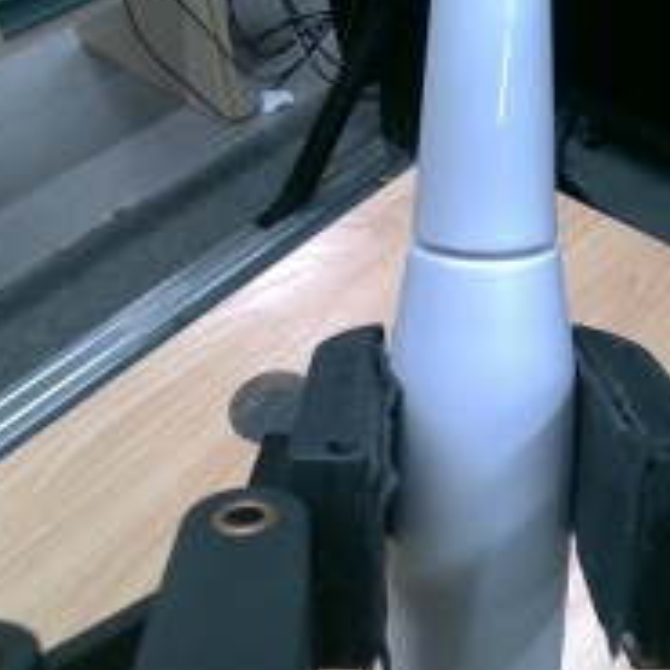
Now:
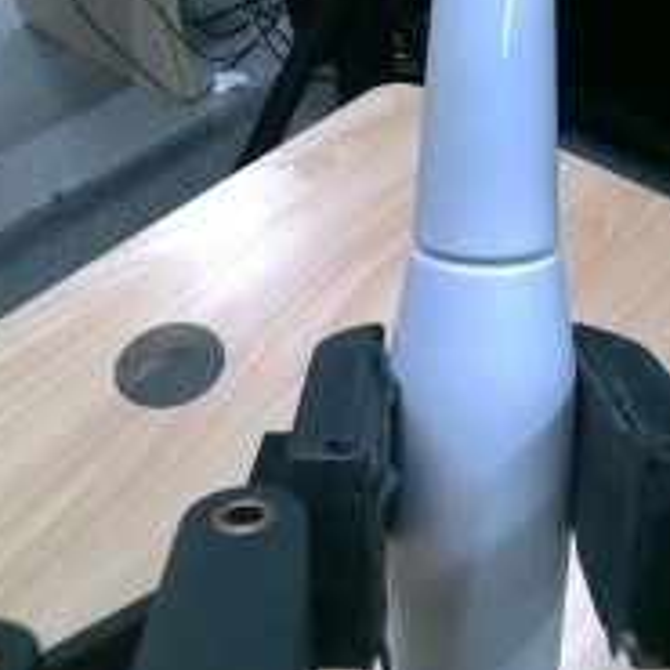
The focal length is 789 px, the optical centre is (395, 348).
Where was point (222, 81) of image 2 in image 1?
[270, 99]
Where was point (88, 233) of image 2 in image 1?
[149, 249]
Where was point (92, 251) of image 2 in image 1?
[153, 267]
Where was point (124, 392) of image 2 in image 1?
[238, 431]
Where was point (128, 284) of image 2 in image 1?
[234, 336]
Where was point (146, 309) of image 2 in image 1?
[251, 359]
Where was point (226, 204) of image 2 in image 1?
[311, 264]
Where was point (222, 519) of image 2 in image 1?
on the gripper
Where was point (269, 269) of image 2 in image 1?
[351, 323]
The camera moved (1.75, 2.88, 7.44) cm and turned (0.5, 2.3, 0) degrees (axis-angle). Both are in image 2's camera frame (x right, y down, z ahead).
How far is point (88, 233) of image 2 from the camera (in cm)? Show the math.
In image 1: (149, 249)
Lens distortion: small
Corrected for the turn = (149, 249) rotated by (-0.5, -2.3, 0) degrees = (114, 255)
Disparity in x = 114 - 88 = 26 px
Pixels from centre = 114 - 395 = -281 px
Depth = (focal length * move right - pixels from centre * move ahead) / disparity = (789 * 1.75 - (-281) * 7.44) / 26 = (1380.75 - (-2090.64)) / 26 = 3471.39 / 26 = 133.5 cm
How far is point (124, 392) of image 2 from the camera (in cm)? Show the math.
In image 1: (238, 431)
Lens distortion: small
Corrected for the turn = (238, 431) rotated by (-0.5, -2.3, 0) degrees = (205, 439)
Disparity in x = 205 - 124 = 81 px
Pixels from centre = 205 - 395 = -190 px
Depth = (focal length * move right - pixels from centre * move ahead) / disparity = (789 * 1.75 - (-190) * 7.44) / 81 = (1380.75 - (-1413.6)) / 81 = 2794.35 / 81 = 34.5 cm
